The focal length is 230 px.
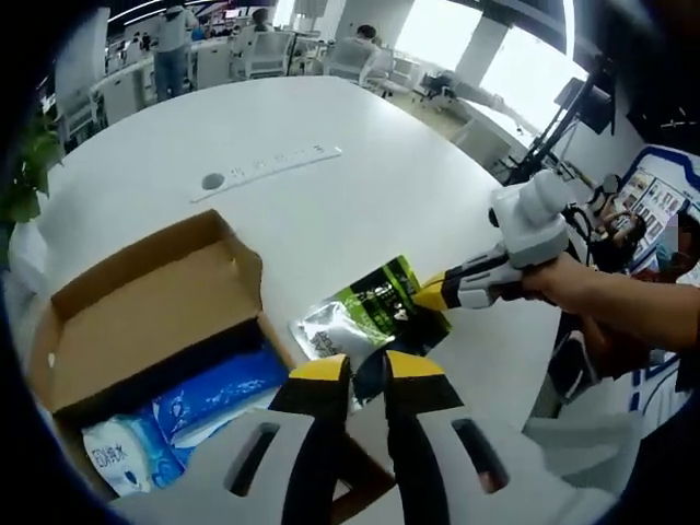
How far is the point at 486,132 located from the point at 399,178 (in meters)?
2.01

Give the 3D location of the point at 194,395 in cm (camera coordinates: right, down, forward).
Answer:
(-12.3, 10.4, 11.4)

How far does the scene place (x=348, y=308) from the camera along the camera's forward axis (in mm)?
252

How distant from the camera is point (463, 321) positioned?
0.29 m

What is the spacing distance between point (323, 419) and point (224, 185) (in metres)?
0.35

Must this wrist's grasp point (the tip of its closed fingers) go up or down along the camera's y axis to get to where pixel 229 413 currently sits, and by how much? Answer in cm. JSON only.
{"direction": "down", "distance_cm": 6.3}

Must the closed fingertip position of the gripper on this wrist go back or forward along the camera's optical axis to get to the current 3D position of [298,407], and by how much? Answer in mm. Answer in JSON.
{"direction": "back", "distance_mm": 59}

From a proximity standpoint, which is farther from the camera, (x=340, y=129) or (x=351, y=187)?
(x=340, y=129)

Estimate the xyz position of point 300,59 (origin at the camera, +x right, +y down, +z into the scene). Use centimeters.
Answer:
(-85.9, -279.1, 237.2)

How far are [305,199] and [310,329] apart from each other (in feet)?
0.63

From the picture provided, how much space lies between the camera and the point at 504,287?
18.7cm

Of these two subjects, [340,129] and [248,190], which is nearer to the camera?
[248,190]

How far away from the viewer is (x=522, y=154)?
1477mm

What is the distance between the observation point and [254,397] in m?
0.13

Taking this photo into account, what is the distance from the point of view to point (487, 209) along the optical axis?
48.2 cm

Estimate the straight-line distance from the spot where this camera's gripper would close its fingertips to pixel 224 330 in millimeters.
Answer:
86

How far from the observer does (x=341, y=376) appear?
0.288 ft

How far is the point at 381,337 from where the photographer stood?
24.4cm

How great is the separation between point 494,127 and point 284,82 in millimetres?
1790

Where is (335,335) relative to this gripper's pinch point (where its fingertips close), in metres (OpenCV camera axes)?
(-0.024, 0.035, 0.109)

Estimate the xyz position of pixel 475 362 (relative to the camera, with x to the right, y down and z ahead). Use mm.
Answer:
(153, 144, 257)

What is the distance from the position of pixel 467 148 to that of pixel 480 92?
7.704ft

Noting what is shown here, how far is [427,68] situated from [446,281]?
4.82 meters

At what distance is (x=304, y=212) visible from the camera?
31.9 centimetres

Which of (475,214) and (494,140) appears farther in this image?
(494,140)

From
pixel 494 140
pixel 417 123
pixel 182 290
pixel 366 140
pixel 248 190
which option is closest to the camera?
pixel 182 290

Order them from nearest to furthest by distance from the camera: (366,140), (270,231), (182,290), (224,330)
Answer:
(224,330) < (182,290) < (270,231) < (366,140)
